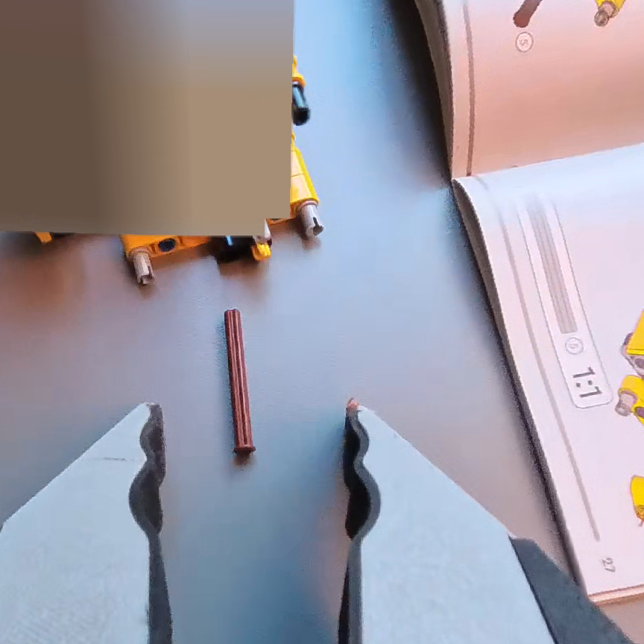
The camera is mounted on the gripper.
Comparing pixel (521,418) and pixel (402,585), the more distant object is pixel (521,418).
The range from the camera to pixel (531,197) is 18.4 cm.
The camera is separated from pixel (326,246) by 18.0 cm.
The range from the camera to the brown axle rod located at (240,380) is 15.5 cm.
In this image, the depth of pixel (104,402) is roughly 15.4 cm.
